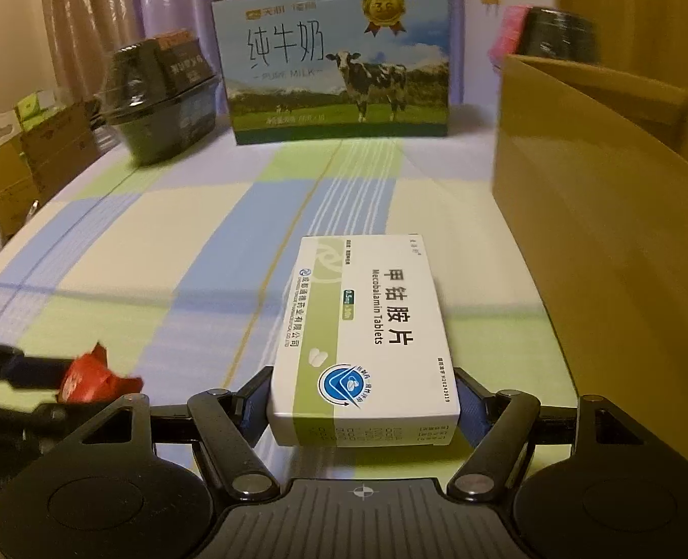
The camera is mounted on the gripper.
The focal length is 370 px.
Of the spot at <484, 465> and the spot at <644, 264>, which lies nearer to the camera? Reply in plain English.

Out of the spot at <484, 465> and the spot at <644, 264>, closest to the camera is the spot at <484, 465>.

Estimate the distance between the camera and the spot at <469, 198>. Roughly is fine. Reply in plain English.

The distance between the lens and the spot at <469, 198> is 32 cm.

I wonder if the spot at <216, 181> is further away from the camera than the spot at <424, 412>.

yes

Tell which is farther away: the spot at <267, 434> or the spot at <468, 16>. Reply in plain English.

In terms of distance to the camera, between the spot at <267, 434> and the spot at <468, 16> the larger belongs to the spot at <468, 16>.

